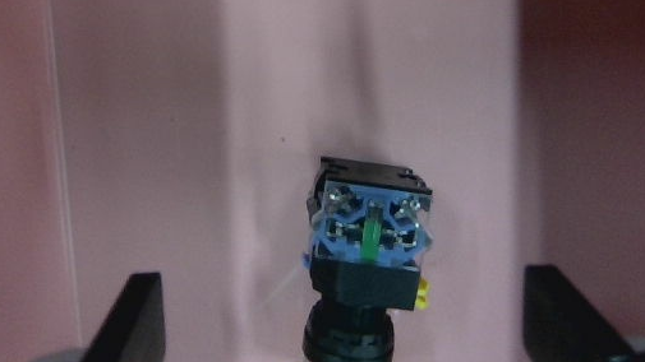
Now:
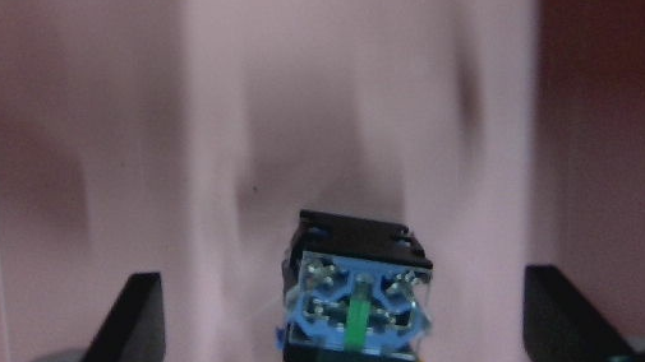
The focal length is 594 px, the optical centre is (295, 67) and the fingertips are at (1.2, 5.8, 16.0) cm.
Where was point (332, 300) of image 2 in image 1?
[349, 222]
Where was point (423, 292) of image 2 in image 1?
[424, 217]
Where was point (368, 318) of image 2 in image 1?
[380, 236]
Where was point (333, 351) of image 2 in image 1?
[352, 263]
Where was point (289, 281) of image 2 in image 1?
[313, 209]
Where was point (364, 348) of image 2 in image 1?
[377, 261]
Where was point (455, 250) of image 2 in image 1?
[451, 191]
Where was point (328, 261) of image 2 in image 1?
[346, 190]
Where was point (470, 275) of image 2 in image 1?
[465, 211]
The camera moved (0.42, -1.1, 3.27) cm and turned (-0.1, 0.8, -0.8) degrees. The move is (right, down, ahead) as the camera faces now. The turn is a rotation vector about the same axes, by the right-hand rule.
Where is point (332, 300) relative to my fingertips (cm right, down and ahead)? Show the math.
Same point in image 1: (349, 222)
Lens distortion: small
With the camera's turn undone = (349, 222) rotated by (0.1, -0.8, 0.8) degrees = (338, 221)
Disparity in y = 221 - 300 = -79 px
Pixels from centre = 221 - 67 = 154 px
Depth = (focal length * move down - pixels from centre * move ahead) / disparity = (594 * (-1.1) - 154 * 3.27) / (-79) = (-653.4 - 503.58) / (-79) = -1156.98 / (-79) = 14.6 cm
Right of the camera = (x - centre x) * depth / focal length = (332 - 295) * 14.6 / 594 = 0.9 cm
Down from the camera = (y - centre y) * depth / focal length = (300 - 67) * 14.6 / 594 = 5.7 cm
Offset = (right, down, depth) - fingertips = (0.9, 5.7, 14.6) - (1.2, 5.8, 16.0) = (-0.3, -0.1, -1.4) cm
Between the fingers? yes
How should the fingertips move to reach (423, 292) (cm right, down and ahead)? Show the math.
Same point in image 1: (424, 217)
Lens distortion: small
With the camera's turn undone = (424, 217) rotated by (0.1, -0.8, 0.8) degrees = (413, 217)
Disparity in y = 217 - 292 = -75 px
Pixels from centre = 217 - 67 = 150 px
Depth = (focal length * move down - pixels from centre * move ahead) / disparity = (594 * (-1.1) - 150 * 3.27) / (-75) = (-653.4 - 490.5) / (-75) = -1143.9 / (-75) = 15.3 cm
Right of the camera = (x - centre x) * depth / focal length = (423 - 295) * 15.3 / 594 = 3.3 cm
Down from the camera = (y - centre y) * depth / focal length = (292 - 67) * 15.3 / 594 = 5.8 cm
Offset = (right, down, depth) - fingertips = (3.3, 5.8, 15.3) - (1.2, 5.8, 16.0) = (2.1, 0.0, -0.7) cm
Between the fingers? maybe
